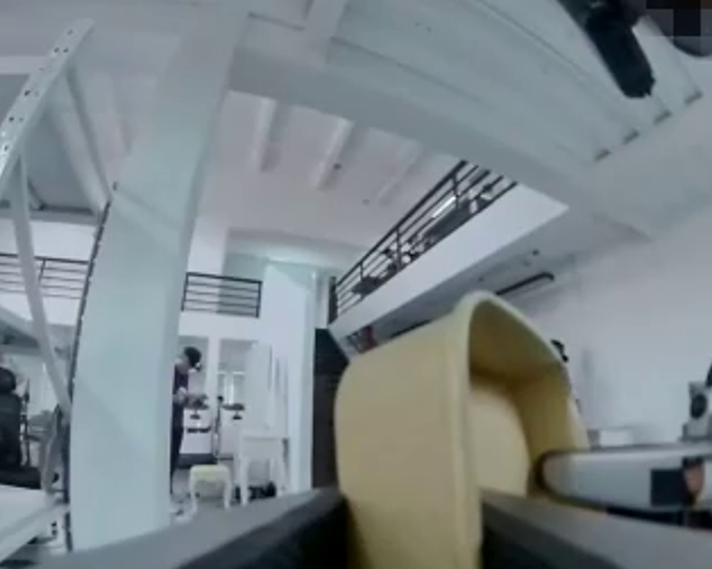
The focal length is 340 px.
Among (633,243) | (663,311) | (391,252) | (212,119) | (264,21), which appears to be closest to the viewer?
(212,119)

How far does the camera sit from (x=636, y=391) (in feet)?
8.201

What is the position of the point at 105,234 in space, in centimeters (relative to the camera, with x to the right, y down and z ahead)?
(-67.1, -14.7, 81.3)

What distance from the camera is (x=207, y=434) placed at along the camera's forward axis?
441.7 centimetres

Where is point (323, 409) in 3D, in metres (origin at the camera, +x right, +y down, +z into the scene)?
(-0.280, 1.033, 2.708)

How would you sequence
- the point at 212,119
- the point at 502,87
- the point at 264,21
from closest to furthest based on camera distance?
the point at 212,119, the point at 264,21, the point at 502,87

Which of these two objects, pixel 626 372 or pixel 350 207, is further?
pixel 350 207

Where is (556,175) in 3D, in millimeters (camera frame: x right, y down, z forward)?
(1224, -699, 1902)

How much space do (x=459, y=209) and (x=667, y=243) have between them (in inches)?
87.23

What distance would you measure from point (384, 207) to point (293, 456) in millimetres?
6284

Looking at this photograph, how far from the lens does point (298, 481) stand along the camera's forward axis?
7.765ft

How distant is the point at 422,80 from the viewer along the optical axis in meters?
1.576

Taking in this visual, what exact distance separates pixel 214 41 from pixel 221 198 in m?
5.744

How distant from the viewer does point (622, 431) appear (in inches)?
85.63

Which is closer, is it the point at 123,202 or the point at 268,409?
the point at 123,202

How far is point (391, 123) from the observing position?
160.7 cm

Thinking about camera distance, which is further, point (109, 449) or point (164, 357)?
point (164, 357)

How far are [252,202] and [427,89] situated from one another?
5705 millimetres

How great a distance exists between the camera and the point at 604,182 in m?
2.069

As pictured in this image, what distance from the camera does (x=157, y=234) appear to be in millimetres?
868

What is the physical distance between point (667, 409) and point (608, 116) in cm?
247.4

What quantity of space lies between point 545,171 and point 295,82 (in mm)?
1480

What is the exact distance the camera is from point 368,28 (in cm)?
136.0
